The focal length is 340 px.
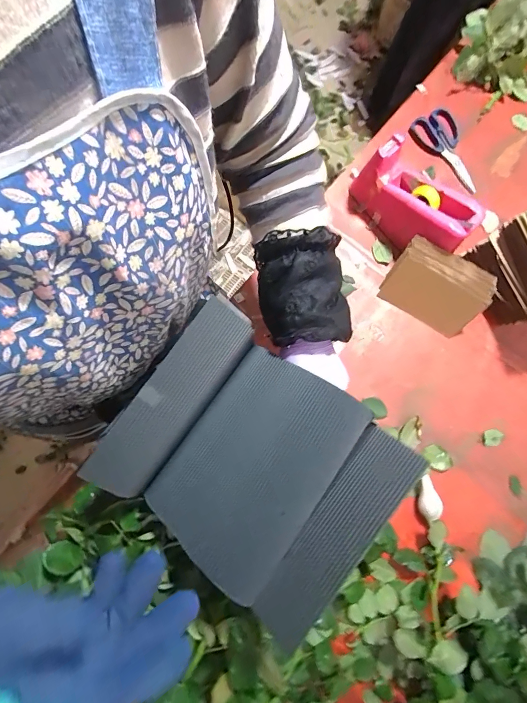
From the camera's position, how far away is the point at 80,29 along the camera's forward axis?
159 millimetres

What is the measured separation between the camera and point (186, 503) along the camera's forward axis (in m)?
0.352

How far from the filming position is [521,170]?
626 millimetres

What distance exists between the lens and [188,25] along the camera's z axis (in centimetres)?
19.1

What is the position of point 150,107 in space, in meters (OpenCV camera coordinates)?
(-0.063, -0.137, 0.193)

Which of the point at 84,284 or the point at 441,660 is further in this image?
the point at 441,660

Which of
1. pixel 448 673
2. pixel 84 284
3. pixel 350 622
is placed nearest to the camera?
pixel 84 284

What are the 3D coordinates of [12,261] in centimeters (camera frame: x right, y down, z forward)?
(-13.0, -4.6, 17.9)

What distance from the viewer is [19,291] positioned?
0.647 ft

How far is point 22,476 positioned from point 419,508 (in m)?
1.277

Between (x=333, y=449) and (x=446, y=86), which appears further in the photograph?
(x=446, y=86)

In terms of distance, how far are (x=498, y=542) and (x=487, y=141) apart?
0.667 metres

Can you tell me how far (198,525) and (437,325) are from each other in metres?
0.458

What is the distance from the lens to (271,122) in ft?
1.009

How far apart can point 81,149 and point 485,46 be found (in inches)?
30.19

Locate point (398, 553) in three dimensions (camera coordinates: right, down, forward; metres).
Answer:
(0.193, 0.288, 0.492)

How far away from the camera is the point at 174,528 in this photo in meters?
0.341

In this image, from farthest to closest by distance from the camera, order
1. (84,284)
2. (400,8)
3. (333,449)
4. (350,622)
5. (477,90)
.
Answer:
(400,8), (477,90), (350,622), (333,449), (84,284)

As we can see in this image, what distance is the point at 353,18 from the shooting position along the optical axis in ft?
5.086

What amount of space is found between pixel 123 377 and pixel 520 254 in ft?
1.812

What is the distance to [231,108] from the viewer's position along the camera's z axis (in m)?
0.280

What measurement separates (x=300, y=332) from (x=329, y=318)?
0.111 ft

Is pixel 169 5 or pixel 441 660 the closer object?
pixel 169 5
